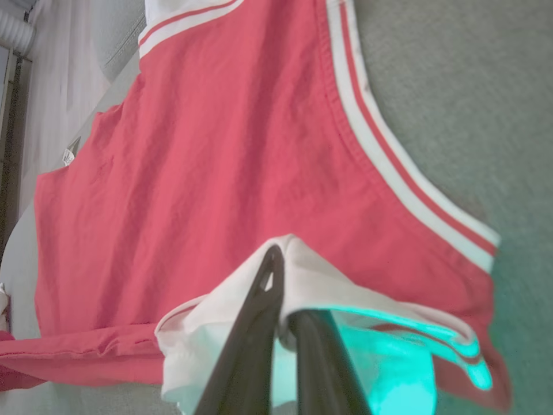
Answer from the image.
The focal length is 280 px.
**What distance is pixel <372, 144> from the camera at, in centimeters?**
around 13.5 centimeters

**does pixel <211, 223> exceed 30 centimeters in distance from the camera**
no

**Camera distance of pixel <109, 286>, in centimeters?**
around 22.7 centimeters

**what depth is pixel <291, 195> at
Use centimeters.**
around 15.1 centimeters

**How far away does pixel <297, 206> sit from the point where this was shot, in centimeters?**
around 14.8 centimeters

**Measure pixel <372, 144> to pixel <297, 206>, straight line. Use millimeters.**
around 46 millimeters

